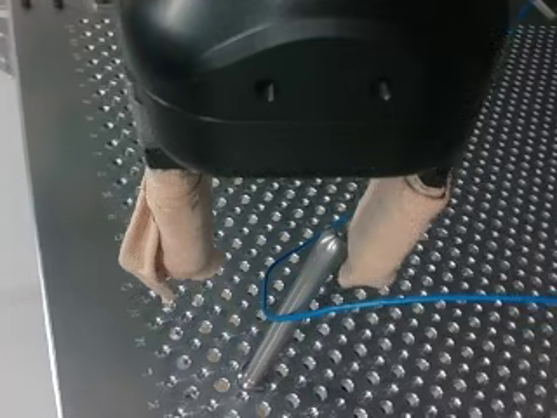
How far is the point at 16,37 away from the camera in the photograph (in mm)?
466

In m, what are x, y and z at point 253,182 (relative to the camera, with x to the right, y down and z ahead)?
(-0.021, -0.022, 0.433)

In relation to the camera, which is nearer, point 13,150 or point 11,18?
point 13,150

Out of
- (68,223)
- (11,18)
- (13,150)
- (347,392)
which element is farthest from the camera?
(11,18)

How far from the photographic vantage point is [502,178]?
520 mm

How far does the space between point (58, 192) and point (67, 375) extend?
0.452ft

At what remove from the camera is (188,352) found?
1.080ft

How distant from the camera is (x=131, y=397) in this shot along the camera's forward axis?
30.4 centimetres

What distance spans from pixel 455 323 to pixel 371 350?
76 millimetres

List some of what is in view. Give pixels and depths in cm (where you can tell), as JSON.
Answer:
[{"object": "slim metal post", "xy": [296, 296], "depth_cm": 24.3}, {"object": "blue cable", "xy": [442, 298]}]

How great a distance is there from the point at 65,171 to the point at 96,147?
3.4 cm

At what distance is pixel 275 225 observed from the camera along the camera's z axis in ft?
1.35

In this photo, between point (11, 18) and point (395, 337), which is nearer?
point (395, 337)

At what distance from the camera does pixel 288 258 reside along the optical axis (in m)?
0.40

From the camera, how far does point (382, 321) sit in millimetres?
382

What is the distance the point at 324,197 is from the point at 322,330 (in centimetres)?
11.9

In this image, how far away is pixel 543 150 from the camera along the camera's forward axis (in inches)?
22.31

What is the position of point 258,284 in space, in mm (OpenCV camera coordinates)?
(-14, 54, 373)
